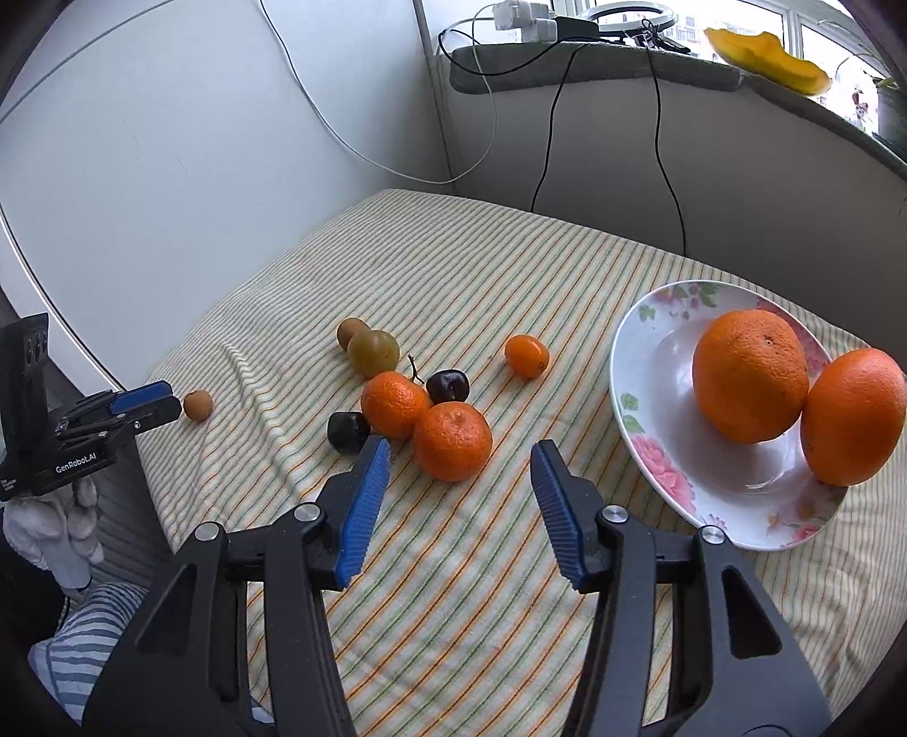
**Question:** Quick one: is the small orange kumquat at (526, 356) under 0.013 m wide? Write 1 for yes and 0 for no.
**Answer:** 0

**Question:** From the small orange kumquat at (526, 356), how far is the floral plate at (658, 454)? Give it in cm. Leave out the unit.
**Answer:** 9.3

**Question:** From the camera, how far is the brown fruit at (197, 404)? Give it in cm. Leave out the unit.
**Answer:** 22.0

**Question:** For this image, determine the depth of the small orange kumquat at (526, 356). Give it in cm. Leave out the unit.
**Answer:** 19.9

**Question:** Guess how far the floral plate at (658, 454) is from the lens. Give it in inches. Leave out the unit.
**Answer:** 5.4

